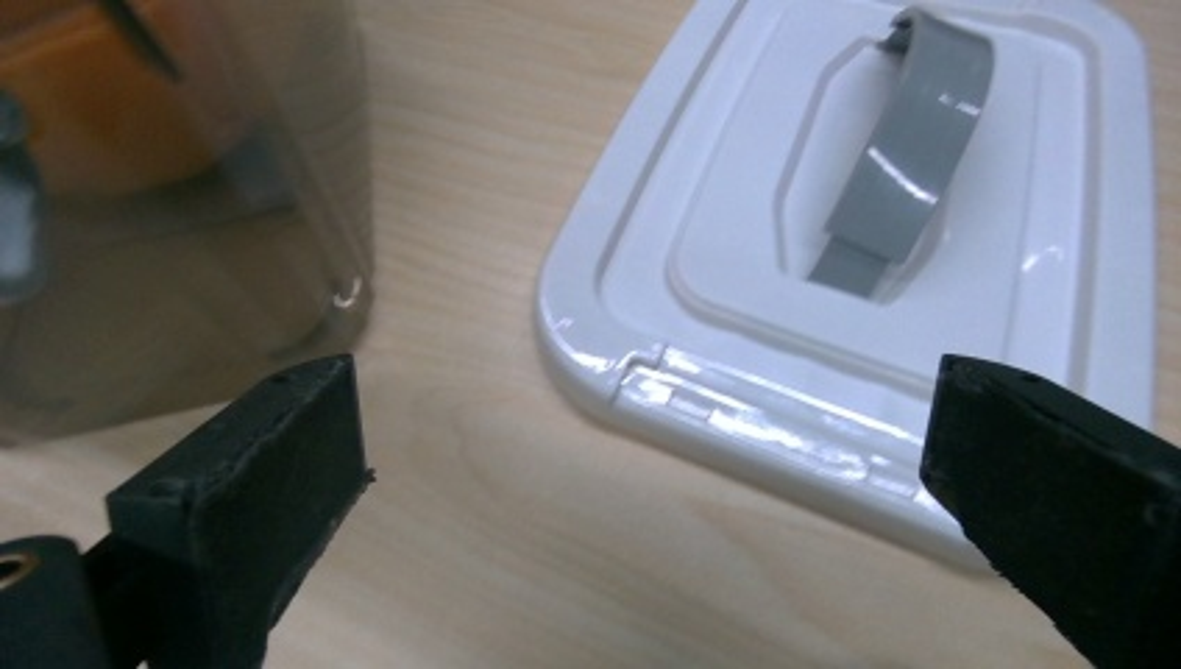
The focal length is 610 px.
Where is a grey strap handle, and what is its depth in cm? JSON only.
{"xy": [903, 154], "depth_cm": 17.0}
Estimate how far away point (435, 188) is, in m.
0.219
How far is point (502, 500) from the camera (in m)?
0.162
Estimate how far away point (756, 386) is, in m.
0.176
